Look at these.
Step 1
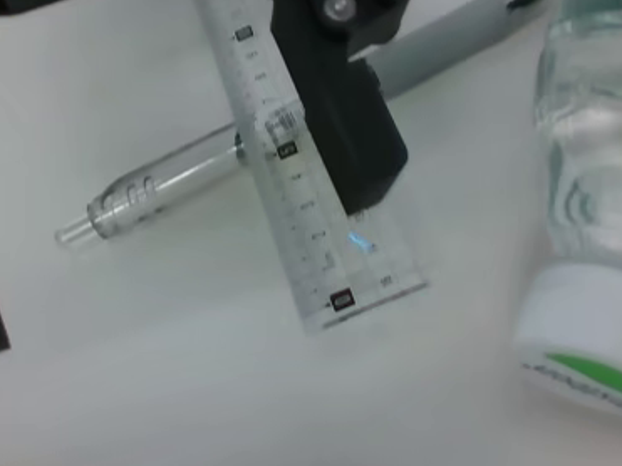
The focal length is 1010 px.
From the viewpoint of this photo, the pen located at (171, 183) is 10.5 inches away.
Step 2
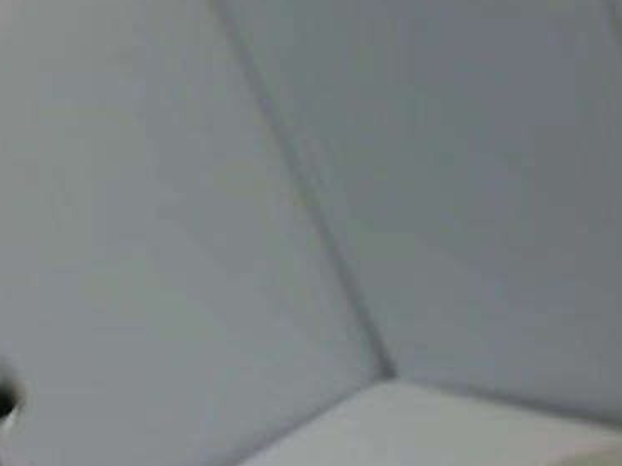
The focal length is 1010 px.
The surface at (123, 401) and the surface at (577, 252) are 16.5 inches apart.
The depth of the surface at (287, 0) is 31.9 inches.
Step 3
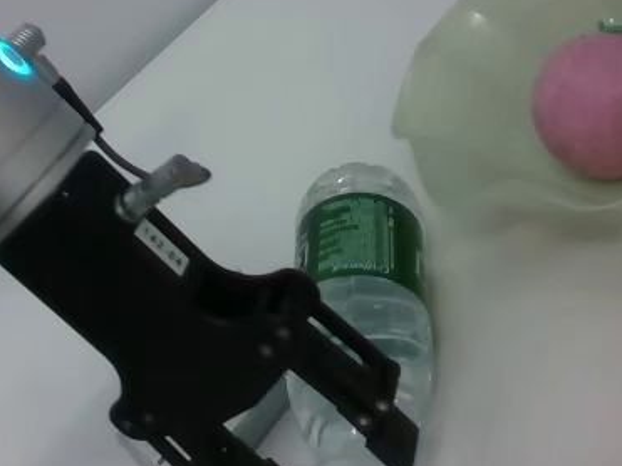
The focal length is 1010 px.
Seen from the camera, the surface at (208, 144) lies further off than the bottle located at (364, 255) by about 10.7 inches.
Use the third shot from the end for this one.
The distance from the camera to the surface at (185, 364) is 9.8 inches.
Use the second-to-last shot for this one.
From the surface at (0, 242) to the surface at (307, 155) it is 10.8 inches.
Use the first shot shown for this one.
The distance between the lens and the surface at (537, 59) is 10.5 inches.
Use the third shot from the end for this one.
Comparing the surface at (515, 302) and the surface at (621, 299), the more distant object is the surface at (515, 302).
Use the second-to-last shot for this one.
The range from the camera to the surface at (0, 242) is 32.8 inches.
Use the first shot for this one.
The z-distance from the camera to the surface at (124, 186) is 10.6 inches.
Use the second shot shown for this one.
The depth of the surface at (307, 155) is 35.4 inches.
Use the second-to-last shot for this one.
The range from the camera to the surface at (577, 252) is 26.7 inches.
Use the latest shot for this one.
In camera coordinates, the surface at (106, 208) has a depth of 12.1 inches.
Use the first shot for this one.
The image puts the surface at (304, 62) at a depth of 6.5 inches.
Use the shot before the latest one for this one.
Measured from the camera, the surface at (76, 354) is 34.1 inches away.
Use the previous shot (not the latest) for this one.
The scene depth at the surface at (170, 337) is 35.3 inches.
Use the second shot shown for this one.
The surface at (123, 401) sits 34.8 inches from the camera.
